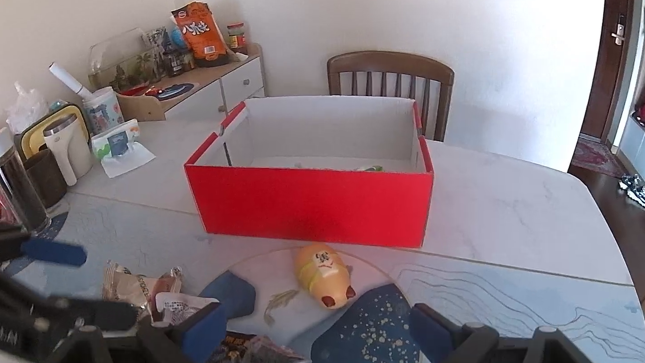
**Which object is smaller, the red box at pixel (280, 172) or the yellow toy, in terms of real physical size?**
yellow toy

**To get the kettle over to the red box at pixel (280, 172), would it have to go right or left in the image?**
right

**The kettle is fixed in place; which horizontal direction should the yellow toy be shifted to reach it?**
left

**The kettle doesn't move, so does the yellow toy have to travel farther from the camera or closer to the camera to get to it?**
farther

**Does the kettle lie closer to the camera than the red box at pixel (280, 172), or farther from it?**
farther

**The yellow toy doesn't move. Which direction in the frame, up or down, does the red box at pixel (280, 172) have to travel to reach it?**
down

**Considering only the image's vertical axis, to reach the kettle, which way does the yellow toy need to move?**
up

